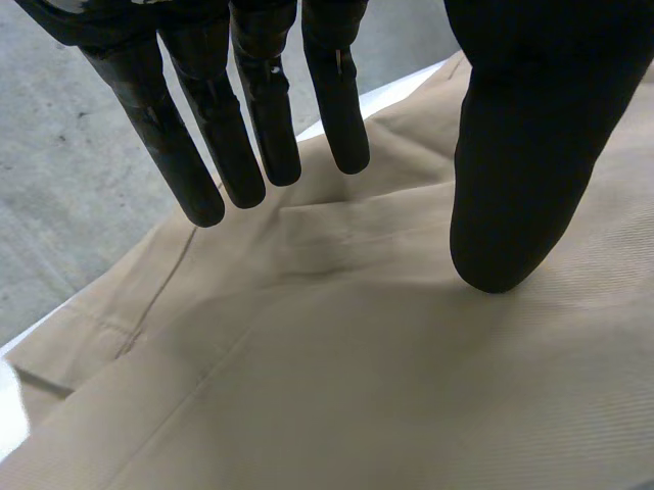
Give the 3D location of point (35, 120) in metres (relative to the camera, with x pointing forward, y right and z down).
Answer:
(0.440, -0.324, -0.141)

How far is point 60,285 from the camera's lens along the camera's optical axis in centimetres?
44.4

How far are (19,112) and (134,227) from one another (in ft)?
0.552

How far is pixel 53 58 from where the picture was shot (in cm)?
45.9

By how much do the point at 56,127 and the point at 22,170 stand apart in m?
0.064

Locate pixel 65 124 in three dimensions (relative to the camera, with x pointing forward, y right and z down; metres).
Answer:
(0.462, -0.305, -0.145)

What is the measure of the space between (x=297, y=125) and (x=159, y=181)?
0.309m

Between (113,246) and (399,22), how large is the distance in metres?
0.977

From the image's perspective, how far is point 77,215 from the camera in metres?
0.463

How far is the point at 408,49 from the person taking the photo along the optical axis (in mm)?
1121

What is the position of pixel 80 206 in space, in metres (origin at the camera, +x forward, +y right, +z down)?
(0.466, -0.290, -0.049)

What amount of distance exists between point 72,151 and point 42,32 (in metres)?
0.137

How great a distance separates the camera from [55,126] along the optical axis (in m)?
0.455

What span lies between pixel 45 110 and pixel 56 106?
0.043ft

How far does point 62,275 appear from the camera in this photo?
1.465ft

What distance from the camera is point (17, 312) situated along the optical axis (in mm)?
413

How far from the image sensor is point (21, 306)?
416mm

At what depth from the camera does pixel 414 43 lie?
115.2 centimetres
